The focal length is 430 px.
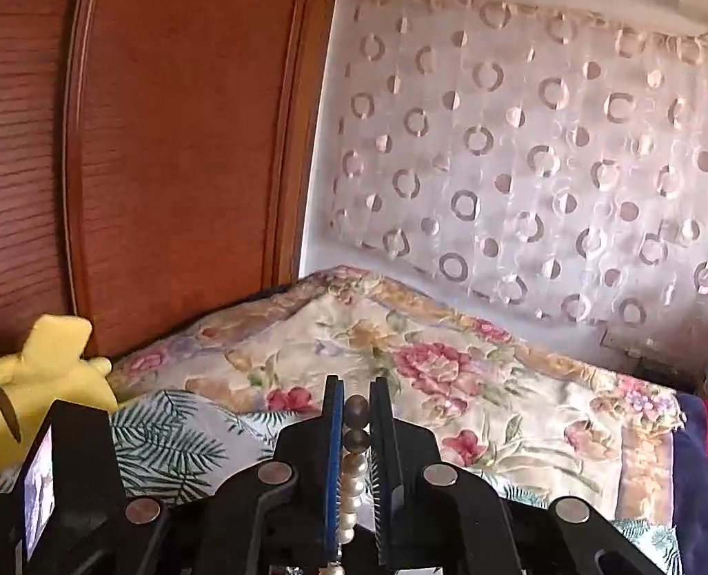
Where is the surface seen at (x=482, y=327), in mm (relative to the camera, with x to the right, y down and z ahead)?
(434, 134, 1383)

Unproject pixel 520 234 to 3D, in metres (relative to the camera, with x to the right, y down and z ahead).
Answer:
(0.790, -0.250, 1.897)

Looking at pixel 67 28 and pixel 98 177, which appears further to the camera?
pixel 98 177

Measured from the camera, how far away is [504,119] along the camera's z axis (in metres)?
1.77

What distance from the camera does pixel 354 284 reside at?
1457mm

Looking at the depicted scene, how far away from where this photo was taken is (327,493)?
7.5 centimetres

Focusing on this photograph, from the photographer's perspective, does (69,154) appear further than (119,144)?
No

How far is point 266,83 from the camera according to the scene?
113.6cm

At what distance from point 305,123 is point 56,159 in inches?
61.77

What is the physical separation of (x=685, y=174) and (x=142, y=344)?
7.087ft

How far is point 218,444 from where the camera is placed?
43.8 cm

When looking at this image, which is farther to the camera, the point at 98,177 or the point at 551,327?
the point at 551,327

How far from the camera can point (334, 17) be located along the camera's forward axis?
2018mm

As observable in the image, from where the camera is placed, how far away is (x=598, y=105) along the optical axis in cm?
153.0

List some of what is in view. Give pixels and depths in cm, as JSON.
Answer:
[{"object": "yellow plush toy", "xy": [15, 394], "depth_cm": 51.6}, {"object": "wardrobe", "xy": [15, 98], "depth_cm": 56.8}]

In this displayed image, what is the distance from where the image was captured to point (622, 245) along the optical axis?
5.426ft

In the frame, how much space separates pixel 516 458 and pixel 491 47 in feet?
5.75

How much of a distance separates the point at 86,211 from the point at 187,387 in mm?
446
